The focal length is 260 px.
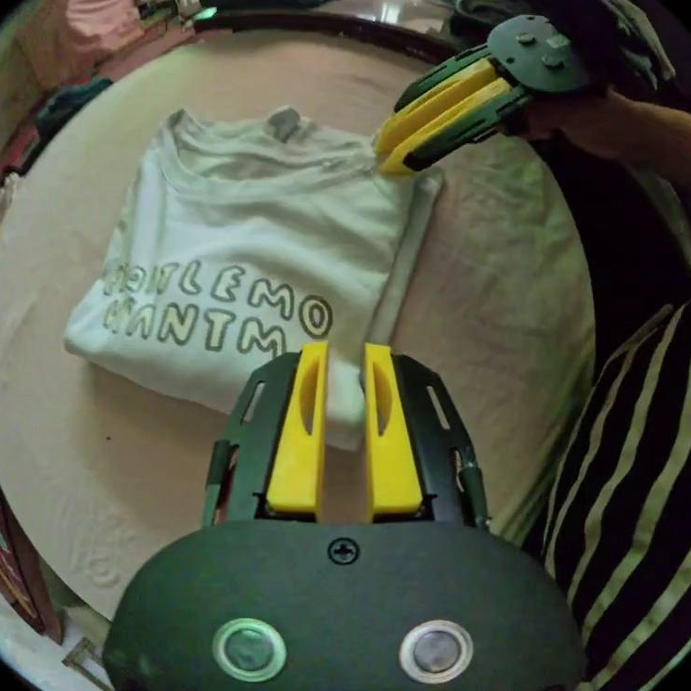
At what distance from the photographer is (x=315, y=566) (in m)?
0.041

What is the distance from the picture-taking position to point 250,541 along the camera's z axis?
0.147 feet

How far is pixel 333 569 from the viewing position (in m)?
0.041

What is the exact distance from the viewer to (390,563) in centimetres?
4.2

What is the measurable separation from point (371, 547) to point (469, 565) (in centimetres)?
2.2

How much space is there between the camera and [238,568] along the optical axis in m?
0.040

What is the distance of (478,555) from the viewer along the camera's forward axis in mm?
41

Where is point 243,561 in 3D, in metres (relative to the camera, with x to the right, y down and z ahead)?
(-0.022, 0.045, 0.041)

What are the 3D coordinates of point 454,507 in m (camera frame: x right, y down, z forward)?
(0.029, 0.043, 0.057)

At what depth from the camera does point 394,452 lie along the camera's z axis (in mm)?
73

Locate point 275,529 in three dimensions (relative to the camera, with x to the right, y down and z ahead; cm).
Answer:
(-1.5, 4.0, 4.7)

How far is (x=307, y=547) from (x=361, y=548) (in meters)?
0.011

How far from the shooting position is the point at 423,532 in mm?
47

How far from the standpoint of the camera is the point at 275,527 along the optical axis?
0.048m

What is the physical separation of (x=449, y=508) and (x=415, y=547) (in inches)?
0.70
